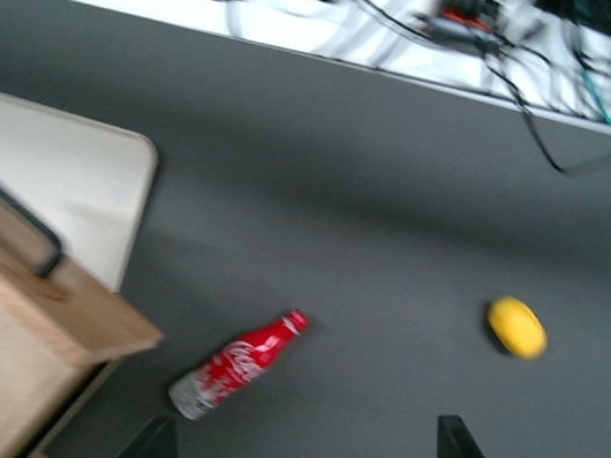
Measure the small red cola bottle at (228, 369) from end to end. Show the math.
Real size ~ 19.3 cm
Endpoints: (177, 407), (304, 316)
Apparent size = sqrt((304 - 177)**2 + (407 - 316)**2) = 156 px
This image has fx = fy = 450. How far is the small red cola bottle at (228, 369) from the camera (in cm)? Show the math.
Distance from the camera = focal length * real size / apparent size = 450 * 19.3 / 156 = 55.7 cm
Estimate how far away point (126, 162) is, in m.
0.59
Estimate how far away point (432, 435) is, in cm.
60.2
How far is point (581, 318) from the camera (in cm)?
61.1
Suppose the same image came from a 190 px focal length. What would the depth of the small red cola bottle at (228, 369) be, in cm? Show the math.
Distance from the camera = focal length * real size / apparent size = 190 * 19.3 / 156 = 23.5 cm
